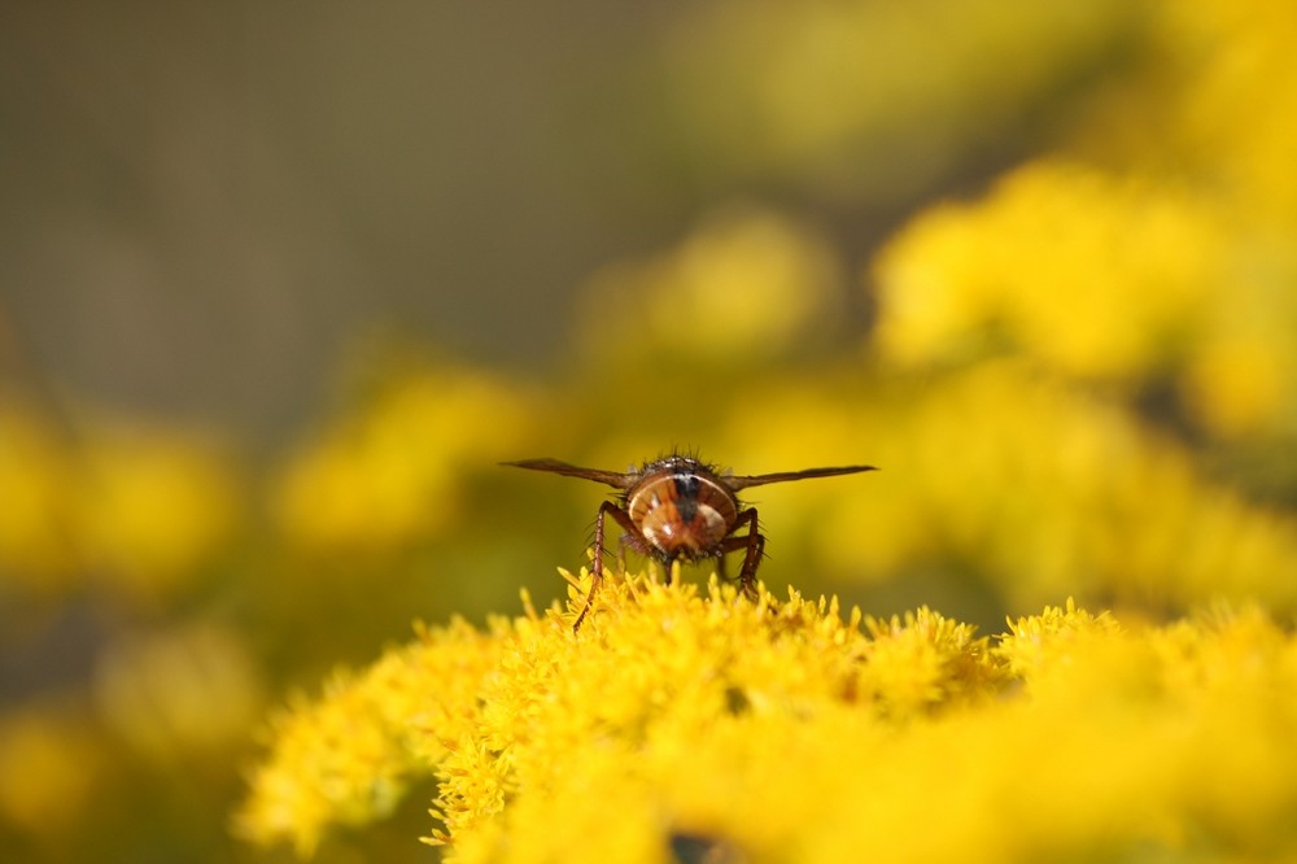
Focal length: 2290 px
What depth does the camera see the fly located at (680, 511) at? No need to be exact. 134 mm
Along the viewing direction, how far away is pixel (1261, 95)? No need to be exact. 181 mm
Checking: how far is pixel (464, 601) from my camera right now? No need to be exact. 195 mm
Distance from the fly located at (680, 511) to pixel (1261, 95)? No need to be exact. 74 mm
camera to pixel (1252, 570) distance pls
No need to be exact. 177 mm
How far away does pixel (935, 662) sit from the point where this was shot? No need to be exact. 115 mm
